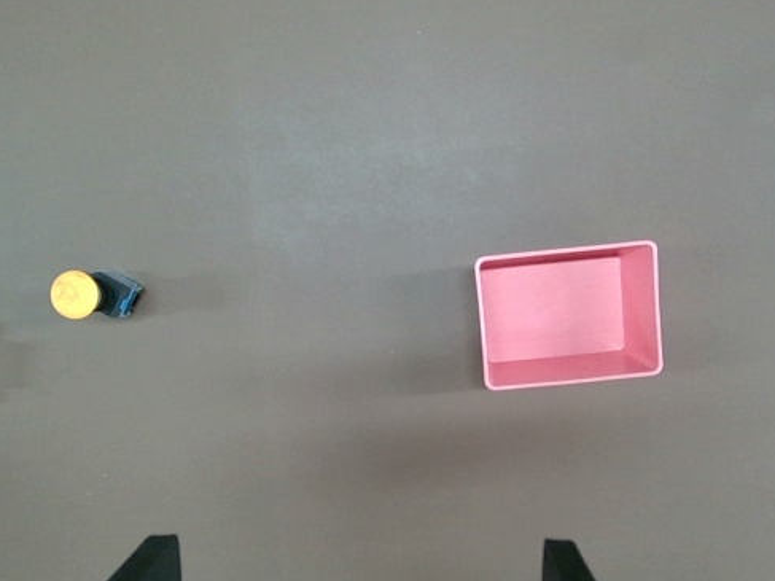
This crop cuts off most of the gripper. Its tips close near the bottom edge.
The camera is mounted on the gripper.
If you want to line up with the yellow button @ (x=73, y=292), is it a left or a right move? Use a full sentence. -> To reach the yellow button @ (x=73, y=292), the hand has to go left.
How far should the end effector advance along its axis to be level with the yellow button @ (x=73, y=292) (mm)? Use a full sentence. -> Measured along the approach axis, the fingertips are short of the yellow button @ (x=73, y=292) by 337 millimetres.
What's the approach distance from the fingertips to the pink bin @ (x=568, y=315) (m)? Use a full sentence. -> Measured along the approach axis, the fingertips are short of the pink bin @ (x=568, y=315) by 0.401 metres.
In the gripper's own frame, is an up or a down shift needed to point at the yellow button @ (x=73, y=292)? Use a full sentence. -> In the end effector's frame, the vertical direction toward the yellow button @ (x=73, y=292) is up.
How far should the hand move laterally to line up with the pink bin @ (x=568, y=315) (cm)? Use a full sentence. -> The arm's lateral step to align the jaws with the pink bin @ (x=568, y=315) is 16.1 centimetres right.
